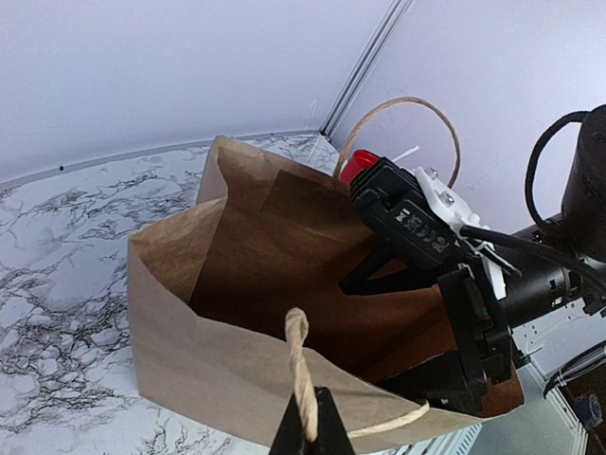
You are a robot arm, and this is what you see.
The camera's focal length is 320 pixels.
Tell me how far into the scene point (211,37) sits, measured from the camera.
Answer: Approx. 51 cm
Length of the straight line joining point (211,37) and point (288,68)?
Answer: Approx. 23 cm
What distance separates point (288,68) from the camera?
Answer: Approx. 69 cm
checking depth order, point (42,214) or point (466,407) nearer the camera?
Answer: Point (466,407)
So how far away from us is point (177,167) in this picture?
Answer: Approx. 60 cm
